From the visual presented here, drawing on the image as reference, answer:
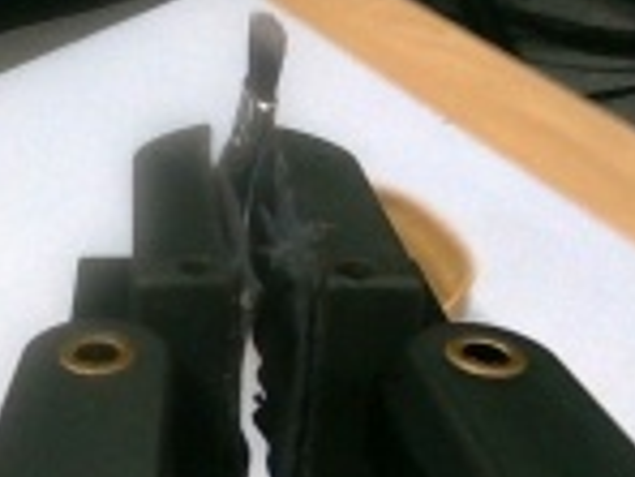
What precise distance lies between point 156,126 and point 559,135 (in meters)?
0.230

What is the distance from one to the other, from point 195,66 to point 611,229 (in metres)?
0.246

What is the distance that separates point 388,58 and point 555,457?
1.838 feet

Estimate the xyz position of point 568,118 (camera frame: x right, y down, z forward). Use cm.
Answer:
(14.2, -7.1, 57.4)

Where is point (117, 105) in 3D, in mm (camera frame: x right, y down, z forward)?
(-116, -77, 529)

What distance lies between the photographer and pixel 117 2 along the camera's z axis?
4.495 feet

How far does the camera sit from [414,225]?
1.248 feet

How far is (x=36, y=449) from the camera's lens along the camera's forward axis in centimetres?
6.1

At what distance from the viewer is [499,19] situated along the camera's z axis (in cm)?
152.3

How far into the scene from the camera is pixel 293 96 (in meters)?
0.544

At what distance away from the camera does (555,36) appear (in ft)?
5.462

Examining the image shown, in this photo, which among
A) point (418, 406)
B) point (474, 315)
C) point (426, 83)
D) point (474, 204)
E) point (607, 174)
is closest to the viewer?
point (418, 406)

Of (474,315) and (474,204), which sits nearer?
(474,315)

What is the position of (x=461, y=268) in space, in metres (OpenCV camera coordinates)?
(0.051, 0.010, 0.362)

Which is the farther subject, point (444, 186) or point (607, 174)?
point (607, 174)

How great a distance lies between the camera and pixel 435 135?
526 mm

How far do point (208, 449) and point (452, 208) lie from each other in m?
0.415

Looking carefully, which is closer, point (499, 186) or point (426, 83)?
point (499, 186)

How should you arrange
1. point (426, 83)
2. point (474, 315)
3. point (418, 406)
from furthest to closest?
point (426, 83)
point (474, 315)
point (418, 406)

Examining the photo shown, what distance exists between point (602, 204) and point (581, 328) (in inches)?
4.31

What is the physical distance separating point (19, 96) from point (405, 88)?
0.236m

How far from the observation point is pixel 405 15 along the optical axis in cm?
64.4

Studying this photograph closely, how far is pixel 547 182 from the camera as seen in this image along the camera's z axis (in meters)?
0.536
